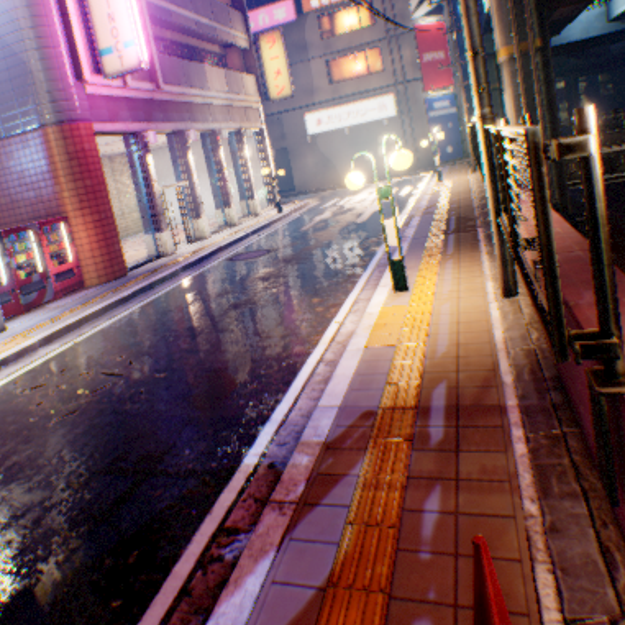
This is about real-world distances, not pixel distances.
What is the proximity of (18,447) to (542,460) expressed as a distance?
5304 millimetres

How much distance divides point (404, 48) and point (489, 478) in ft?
112

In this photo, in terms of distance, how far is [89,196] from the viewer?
44.6 ft

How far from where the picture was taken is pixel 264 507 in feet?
12.9

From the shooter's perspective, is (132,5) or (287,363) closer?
(287,363)

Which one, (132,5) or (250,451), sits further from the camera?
(132,5)

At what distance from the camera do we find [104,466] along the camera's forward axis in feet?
17.2

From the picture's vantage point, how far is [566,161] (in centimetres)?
2462

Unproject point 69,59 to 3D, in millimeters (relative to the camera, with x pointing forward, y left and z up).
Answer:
(12815, 6606, 6873)

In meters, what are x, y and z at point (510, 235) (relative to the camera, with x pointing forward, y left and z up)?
(4.73, -1.70, 0.71)

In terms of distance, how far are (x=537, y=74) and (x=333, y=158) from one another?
16597 millimetres

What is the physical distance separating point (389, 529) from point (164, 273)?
11745 mm

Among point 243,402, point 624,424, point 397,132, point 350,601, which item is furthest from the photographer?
point 397,132

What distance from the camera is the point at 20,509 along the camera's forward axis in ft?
15.6

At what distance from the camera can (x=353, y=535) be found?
3551 millimetres

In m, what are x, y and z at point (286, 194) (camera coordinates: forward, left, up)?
(36.56, 1.97, 8.56)

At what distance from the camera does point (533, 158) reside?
100 inches

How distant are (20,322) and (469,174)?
20.4 m

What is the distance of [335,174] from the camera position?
36419 mm

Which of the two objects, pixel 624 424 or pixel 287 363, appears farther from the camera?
pixel 287 363

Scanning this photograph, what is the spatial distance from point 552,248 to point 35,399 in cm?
700

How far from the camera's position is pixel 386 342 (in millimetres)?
6527

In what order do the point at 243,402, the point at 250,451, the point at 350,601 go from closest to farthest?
1. the point at 350,601
2. the point at 250,451
3. the point at 243,402
